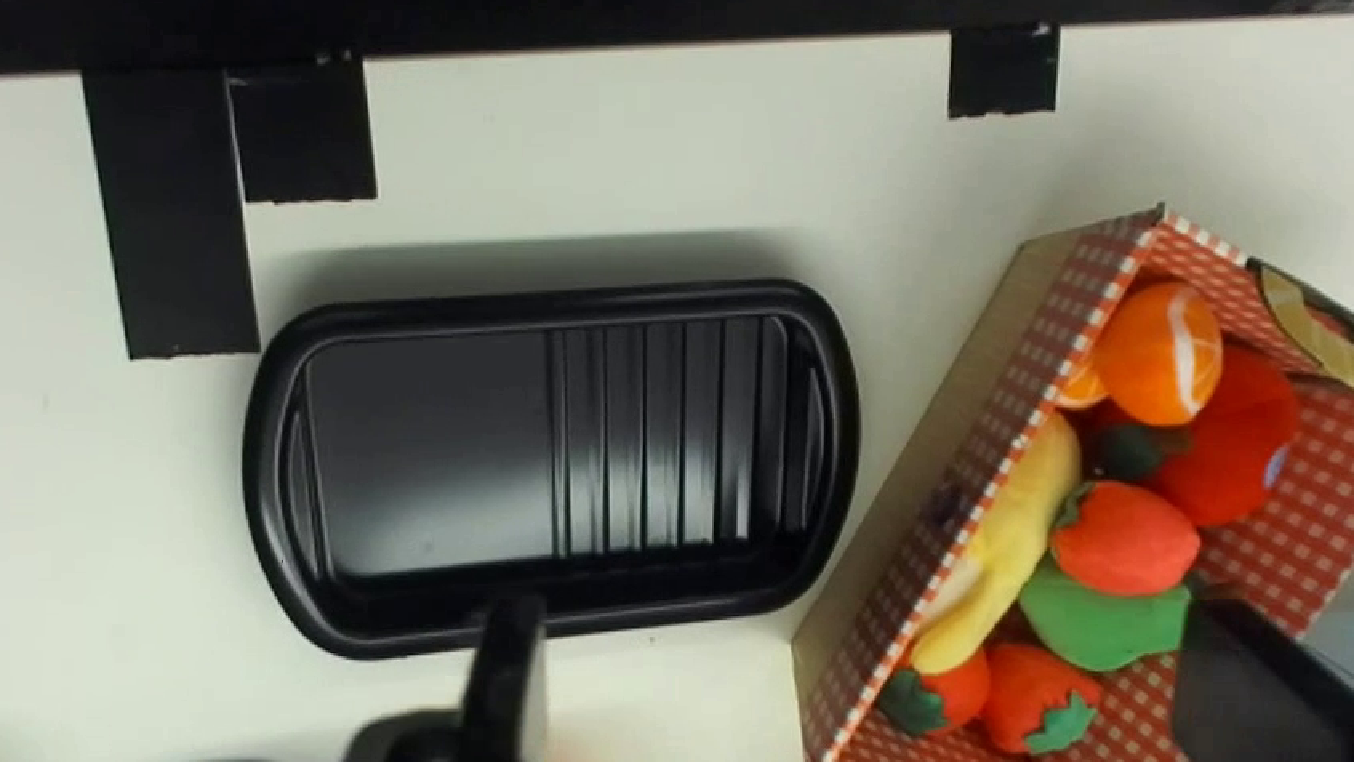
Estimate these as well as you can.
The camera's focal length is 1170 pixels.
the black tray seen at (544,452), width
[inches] 5.9 in
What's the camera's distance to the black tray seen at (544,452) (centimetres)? 51.2 cm
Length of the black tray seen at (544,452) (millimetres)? 258 mm
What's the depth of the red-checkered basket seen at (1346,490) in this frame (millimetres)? 508 mm
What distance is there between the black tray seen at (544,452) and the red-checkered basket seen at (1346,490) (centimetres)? 34.7 cm
